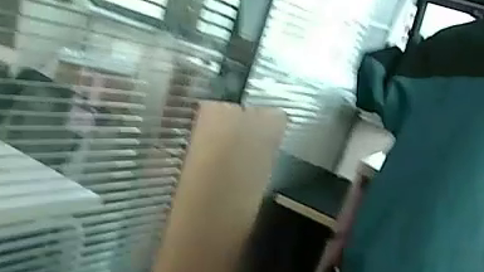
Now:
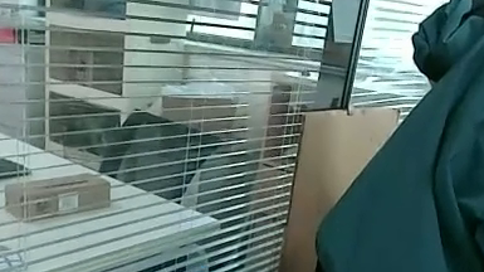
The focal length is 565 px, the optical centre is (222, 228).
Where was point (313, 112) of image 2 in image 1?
[208, 101]
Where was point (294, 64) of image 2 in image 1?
[198, 51]
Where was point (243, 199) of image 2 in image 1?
[128, 177]
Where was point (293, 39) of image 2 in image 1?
[199, 24]
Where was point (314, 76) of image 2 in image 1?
[216, 66]
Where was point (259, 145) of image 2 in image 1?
[152, 125]
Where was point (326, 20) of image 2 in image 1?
[234, 13]
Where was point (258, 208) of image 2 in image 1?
[142, 188]
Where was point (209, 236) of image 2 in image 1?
[88, 210]
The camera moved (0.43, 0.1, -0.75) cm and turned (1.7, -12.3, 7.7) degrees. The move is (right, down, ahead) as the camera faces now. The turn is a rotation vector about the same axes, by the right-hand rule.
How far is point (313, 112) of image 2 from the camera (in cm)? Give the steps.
Match in image 1: (208, 101)
Lens distortion: small
Without the rotation = (208, 101) rotated by (-1.7, 12.3, -7.7) degrees = (314, 112)
Parallax in x = 314 - 313 = 1 px, too small to triangulate
Estimated depth ≈ 125.9 cm
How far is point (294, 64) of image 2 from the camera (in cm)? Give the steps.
Match in image 1: (198, 51)
Lens distortion: small
Without the rotation = (198, 51) rotated by (-1.7, 12.3, -7.7) degrees = (297, 64)
Parallax in x = 297 - 294 = 3 px, too small to triangulate
Estimated depth ≈ 115.8 cm
